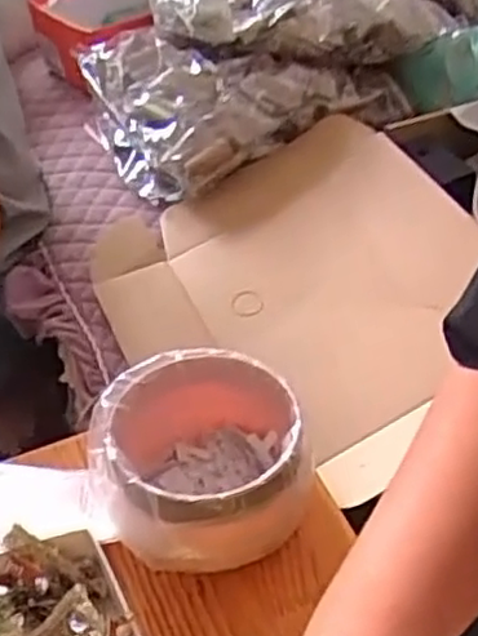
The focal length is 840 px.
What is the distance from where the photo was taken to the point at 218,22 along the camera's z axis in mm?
943

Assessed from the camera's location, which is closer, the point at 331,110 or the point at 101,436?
the point at 101,436

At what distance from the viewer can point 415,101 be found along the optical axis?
3.234 ft

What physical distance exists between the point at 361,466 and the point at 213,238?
34.3 cm

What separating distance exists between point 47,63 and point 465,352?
1025mm

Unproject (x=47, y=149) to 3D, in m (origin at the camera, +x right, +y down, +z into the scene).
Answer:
(-0.251, -0.220, 1.142)

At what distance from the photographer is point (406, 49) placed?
972 mm

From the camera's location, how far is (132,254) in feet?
2.984

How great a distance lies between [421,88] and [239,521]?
665 millimetres

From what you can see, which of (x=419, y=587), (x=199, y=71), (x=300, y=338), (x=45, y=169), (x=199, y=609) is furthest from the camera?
(x=45, y=169)

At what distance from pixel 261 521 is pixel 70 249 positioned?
1.825 feet

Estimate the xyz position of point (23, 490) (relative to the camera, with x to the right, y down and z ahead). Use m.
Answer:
(-0.143, 0.115, 0.561)

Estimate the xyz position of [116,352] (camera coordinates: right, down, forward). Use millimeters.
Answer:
(-116, 34, 810)

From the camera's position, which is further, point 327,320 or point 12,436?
point 12,436

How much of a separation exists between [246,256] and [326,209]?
0.097 m

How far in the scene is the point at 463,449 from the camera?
1.251 feet

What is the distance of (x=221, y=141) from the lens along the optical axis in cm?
91.3

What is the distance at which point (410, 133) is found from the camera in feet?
2.984

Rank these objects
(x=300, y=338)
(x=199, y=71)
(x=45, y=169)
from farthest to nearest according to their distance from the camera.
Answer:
(x=45, y=169)
(x=199, y=71)
(x=300, y=338)

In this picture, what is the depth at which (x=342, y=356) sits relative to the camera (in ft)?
2.441

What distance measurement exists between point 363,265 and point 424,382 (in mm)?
175

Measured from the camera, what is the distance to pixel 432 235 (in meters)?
0.839
